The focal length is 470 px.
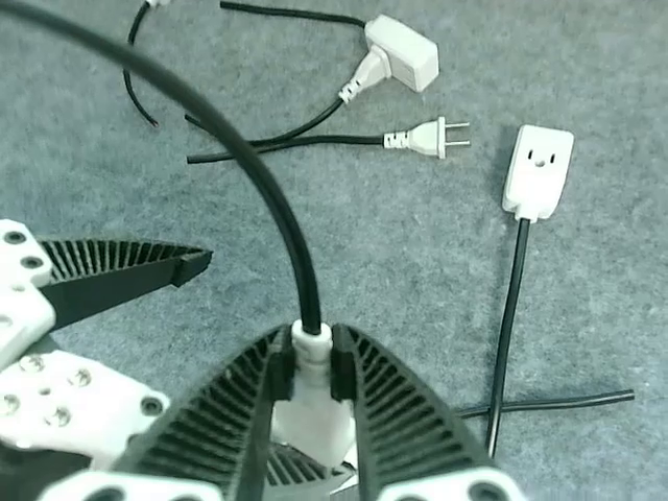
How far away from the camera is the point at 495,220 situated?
27.2 centimetres

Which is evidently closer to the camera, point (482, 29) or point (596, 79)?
point (596, 79)

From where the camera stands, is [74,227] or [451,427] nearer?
[451,427]

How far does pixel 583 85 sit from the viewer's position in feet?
0.96

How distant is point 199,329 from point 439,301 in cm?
14.2

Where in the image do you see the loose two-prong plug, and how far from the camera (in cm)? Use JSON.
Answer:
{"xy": [428, 137], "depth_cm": 28.6}

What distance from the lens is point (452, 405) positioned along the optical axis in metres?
0.24

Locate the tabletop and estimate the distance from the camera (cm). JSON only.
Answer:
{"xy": [418, 261], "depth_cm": 27.1}

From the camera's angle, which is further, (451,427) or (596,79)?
(596,79)

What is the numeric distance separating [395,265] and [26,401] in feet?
0.63

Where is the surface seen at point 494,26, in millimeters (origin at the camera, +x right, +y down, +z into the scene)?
(100, -151, 318)

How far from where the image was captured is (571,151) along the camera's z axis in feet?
0.91

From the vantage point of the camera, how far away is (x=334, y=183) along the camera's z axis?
29.8cm

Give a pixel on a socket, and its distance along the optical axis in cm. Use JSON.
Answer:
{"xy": [538, 159], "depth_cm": 26.0}

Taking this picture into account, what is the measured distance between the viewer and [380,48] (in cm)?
29.7

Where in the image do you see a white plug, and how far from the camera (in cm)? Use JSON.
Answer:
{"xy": [313, 407], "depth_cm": 13.1}

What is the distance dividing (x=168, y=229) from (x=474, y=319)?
0.20 metres

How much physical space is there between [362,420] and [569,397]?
18.3 cm

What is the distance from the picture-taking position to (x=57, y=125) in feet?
1.16

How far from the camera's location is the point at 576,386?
23.7 cm

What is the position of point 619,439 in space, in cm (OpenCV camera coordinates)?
(13.1, 9.0, 22.6)
